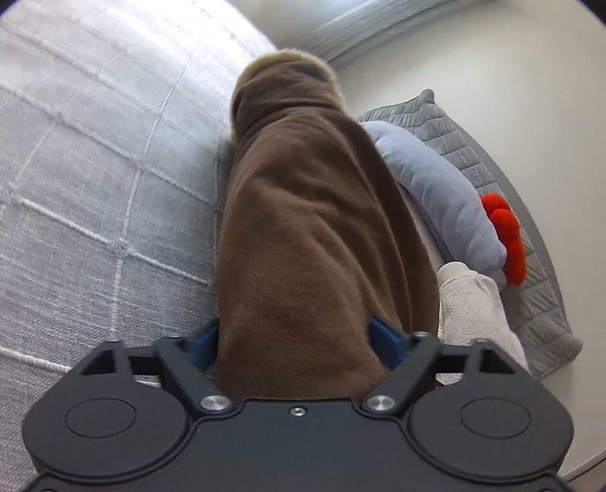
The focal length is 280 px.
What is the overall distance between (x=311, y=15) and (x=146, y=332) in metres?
2.463

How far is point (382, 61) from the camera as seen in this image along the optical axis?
1863mm

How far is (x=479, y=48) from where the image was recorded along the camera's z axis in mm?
1359

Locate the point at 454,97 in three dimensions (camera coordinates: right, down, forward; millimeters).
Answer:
(1013, -1037, 1417)

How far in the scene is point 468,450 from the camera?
39 mm

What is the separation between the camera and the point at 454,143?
51.02 inches

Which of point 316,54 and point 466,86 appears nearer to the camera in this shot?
point 466,86

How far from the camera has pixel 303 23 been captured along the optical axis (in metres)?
1.674

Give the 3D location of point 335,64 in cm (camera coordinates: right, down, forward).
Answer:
(31.8, -166.0, 202.0)

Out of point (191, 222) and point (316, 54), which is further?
point (316, 54)

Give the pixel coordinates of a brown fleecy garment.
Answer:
(311, 226)

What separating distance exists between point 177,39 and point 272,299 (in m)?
0.435

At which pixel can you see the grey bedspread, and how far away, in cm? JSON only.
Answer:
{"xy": [94, 189], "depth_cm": 13.6}

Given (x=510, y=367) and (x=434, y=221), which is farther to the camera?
(x=434, y=221)

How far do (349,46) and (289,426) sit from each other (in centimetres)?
257.1

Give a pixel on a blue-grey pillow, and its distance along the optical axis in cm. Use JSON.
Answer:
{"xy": [435, 189], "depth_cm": 70.7}

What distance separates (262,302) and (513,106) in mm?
1935

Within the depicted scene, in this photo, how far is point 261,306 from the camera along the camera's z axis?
0.362 ft

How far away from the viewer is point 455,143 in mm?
1291

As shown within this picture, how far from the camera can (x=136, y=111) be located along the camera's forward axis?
187mm

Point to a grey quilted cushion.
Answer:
(545, 287)
